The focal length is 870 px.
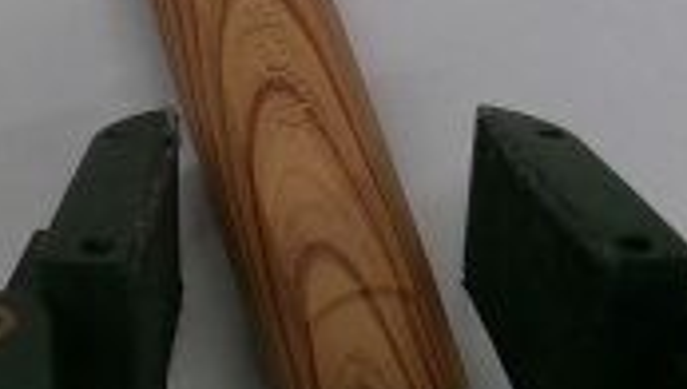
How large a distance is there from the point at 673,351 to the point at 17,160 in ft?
0.27

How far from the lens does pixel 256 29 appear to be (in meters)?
0.10

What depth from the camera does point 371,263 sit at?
0.311 ft

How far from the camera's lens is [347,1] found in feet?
0.41

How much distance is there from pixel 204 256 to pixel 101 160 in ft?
0.11

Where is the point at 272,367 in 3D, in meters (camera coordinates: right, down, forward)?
(-0.008, 0.019, 0.096)

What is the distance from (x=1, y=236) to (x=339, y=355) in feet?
0.16

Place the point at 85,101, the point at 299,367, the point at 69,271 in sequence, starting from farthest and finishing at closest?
the point at 85,101 → the point at 299,367 → the point at 69,271

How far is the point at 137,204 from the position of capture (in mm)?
74

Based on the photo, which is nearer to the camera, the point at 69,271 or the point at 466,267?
the point at 69,271

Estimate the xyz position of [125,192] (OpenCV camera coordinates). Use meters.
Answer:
(-0.020, 0.000, 0.075)

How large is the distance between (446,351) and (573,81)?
0.05 meters

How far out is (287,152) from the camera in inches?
3.83

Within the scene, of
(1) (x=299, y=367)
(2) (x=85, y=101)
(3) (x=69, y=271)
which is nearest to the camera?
(3) (x=69, y=271)

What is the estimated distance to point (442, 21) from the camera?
0.415 feet

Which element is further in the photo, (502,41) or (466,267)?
(502,41)

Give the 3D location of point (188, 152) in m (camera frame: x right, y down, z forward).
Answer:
(-0.021, -0.006, 0.115)

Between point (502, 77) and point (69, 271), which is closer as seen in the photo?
point (69, 271)

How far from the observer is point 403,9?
0.413 feet

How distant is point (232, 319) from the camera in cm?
11.0

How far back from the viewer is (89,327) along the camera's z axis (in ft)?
0.22

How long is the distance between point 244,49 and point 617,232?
0.158ft
